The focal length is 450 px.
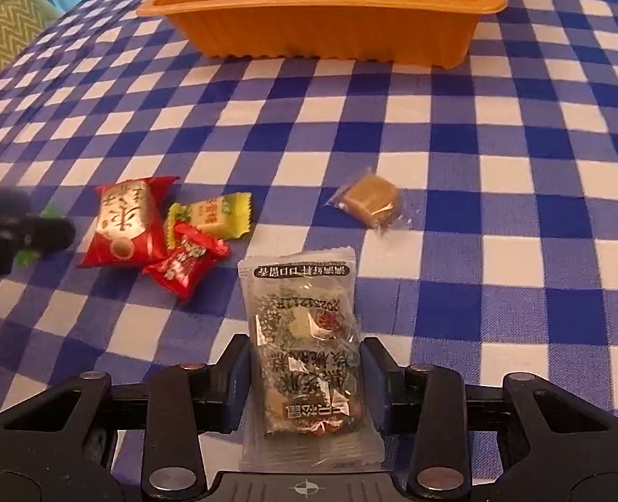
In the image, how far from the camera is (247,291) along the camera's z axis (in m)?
0.153

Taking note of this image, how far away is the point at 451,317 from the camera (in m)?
0.182

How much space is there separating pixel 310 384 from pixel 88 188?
233 mm

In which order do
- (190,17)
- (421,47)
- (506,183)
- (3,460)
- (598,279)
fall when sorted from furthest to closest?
(190,17) > (421,47) > (506,183) > (598,279) > (3,460)

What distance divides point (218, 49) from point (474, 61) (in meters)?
0.203

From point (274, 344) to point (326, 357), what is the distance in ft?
0.054

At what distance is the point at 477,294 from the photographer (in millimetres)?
185

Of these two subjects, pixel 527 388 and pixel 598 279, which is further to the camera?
pixel 598 279

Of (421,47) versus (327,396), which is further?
(421,47)

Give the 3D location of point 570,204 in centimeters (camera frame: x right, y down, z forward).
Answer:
(13.2, -2.3, 20.2)

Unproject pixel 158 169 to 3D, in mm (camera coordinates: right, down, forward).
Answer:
(-98, -52, 281)

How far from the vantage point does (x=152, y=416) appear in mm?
73

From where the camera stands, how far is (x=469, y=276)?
19.1cm

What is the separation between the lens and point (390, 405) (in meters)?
0.090

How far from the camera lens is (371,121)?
0.268m

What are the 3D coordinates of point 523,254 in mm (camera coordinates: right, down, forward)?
(98, 2, 192)

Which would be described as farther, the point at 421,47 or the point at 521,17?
the point at 521,17

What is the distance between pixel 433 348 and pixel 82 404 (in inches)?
5.42

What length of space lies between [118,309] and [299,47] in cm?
22.6

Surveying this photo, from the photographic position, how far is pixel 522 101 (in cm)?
25.4

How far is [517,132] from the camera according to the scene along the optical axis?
23.9 cm

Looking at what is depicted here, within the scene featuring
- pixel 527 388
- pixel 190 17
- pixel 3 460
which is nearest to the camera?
pixel 3 460

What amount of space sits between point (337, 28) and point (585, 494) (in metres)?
0.300
